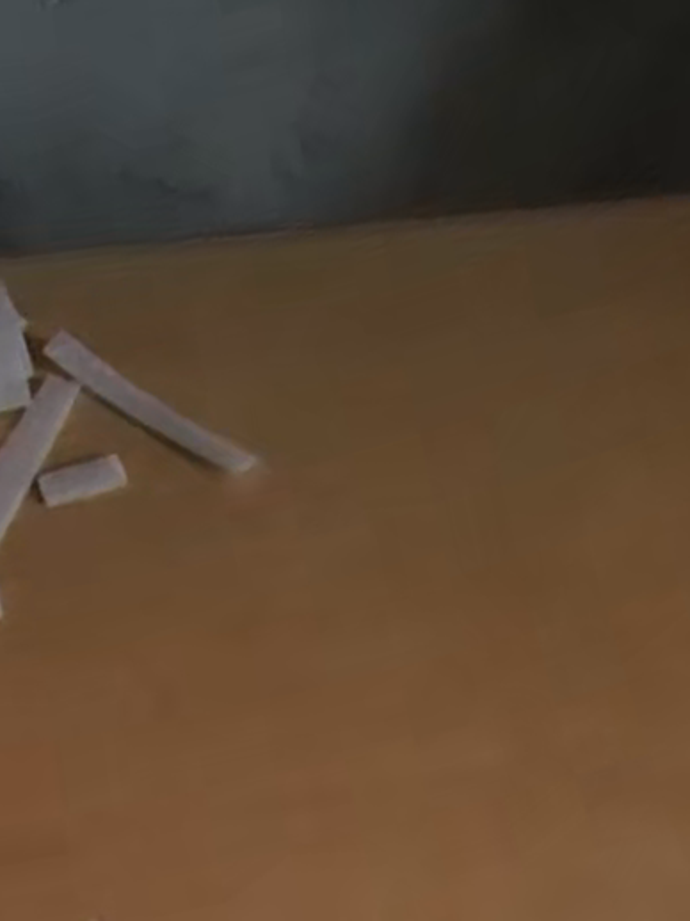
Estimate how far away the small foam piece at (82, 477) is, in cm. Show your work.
Endpoints: (38, 492), (124, 468)
Actual size ≈ 3.7 cm
Size in pixels = √((124 - 38)² + (492 - 468)²) = 89 px
Focal length ≈ 1370 px
Depth = focal length × actual size / size in pixels = 1370 × 3.7 / 89 = 57.0 cm
